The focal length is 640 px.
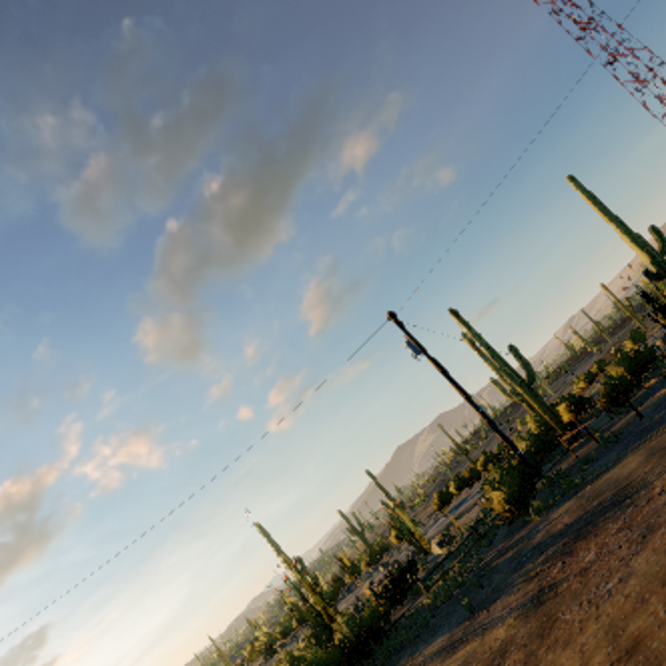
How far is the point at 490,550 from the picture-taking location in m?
20.2

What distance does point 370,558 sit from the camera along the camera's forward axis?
72504mm

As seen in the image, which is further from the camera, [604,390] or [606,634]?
[604,390]

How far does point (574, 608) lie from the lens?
29.8 feet

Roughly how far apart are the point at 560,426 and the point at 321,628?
50.8 ft

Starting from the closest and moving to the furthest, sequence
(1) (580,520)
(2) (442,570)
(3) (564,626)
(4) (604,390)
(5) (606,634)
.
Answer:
(5) (606,634), (3) (564,626), (1) (580,520), (2) (442,570), (4) (604,390)

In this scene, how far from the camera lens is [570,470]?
71.4 ft

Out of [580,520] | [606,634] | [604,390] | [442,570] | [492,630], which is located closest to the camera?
[606,634]

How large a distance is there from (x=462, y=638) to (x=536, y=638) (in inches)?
154

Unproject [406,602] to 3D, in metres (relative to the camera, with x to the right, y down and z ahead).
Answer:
(2.95, 10.46, 23.96)

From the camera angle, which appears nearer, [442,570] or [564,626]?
[564,626]

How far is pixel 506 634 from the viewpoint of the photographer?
1079 centimetres

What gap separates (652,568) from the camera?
7944 millimetres

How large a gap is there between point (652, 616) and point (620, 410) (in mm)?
18863

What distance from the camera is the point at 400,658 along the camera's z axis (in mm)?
16043

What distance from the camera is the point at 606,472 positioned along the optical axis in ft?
55.3

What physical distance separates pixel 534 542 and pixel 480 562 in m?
3.69

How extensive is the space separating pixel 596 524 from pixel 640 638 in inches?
258

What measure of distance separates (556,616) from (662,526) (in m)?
2.15

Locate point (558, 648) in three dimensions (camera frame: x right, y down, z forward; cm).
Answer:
(312, 434, 827)

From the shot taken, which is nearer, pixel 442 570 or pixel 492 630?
pixel 492 630

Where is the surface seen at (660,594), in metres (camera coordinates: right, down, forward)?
(3.91, 3.12, 7.09)

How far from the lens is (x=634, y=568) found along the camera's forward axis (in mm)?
8475
